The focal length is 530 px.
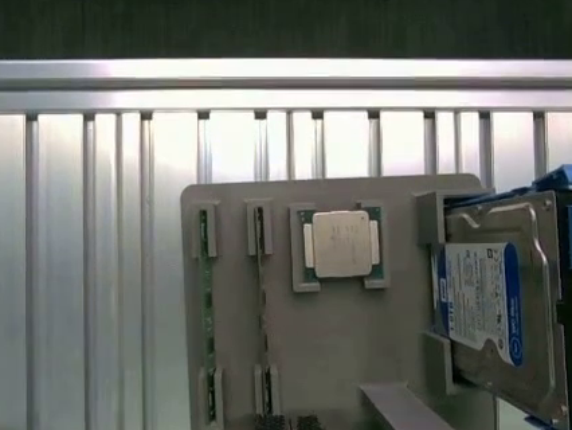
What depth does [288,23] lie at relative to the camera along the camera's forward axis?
1.262m

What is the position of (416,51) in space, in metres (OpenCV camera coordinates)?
(0.312, -0.389, 1.288)

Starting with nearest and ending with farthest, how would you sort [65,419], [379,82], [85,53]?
[65,419] → [379,82] → [85,53]

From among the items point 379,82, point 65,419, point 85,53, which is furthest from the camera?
point 85,53

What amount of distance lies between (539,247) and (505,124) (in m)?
0.179

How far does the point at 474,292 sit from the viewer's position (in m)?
0.294

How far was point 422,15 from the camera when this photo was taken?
1.298 m

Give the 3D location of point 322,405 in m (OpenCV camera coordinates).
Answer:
(0.025, 0.128, 0.352)

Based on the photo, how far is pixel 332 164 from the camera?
37.2 centimetres

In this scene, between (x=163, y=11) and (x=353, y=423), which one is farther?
(x=163, y=11)

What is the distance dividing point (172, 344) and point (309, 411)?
103 mm

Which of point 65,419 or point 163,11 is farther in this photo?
point 163,11

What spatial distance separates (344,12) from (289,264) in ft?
3.487

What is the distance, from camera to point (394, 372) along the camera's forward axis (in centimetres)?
35.9

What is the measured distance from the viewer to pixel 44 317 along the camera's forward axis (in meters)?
0.348

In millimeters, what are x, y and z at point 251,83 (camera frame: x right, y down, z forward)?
(-24, -92, 375)

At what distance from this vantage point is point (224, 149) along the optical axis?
1.207 ft

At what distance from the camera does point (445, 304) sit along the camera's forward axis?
0.335 m

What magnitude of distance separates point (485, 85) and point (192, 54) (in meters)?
0.958

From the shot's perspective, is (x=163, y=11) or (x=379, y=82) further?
(x=163, y=11)

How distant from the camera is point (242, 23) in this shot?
1.251 metres

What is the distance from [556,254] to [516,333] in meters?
0.050

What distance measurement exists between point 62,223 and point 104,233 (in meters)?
0.029
